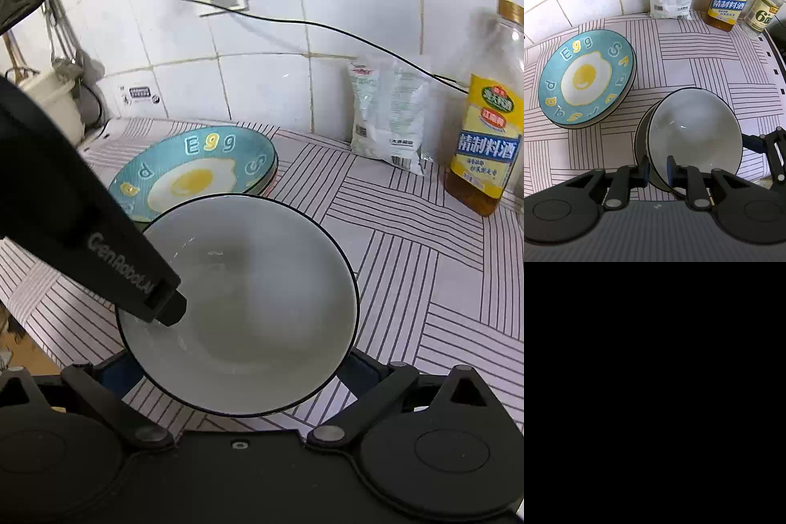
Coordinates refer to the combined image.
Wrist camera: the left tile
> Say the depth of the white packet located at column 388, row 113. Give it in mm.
307 mm
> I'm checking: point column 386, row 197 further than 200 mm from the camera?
yes
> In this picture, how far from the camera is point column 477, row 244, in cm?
27.6 cm
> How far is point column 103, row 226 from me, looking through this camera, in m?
0.060 m
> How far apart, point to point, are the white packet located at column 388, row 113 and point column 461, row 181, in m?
0.120 m
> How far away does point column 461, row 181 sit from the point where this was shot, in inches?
11.9 in
